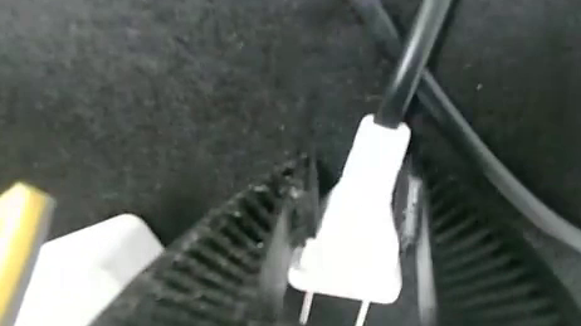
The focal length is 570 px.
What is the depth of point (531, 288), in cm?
9.0
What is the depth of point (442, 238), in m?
0.100
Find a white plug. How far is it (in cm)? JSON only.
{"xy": [352, 263], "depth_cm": 11.1}
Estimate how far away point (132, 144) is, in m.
0.114
